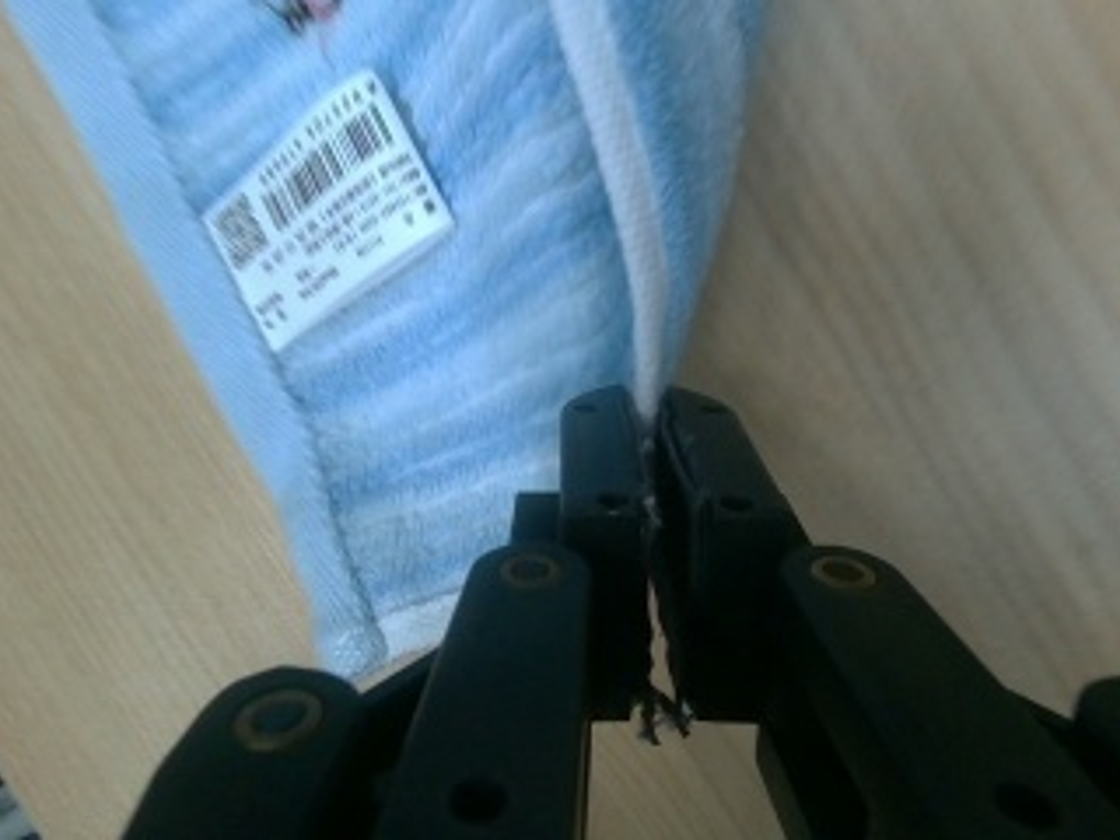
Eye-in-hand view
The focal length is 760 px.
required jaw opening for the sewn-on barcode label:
3.0 cm
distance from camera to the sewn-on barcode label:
13.0 cm
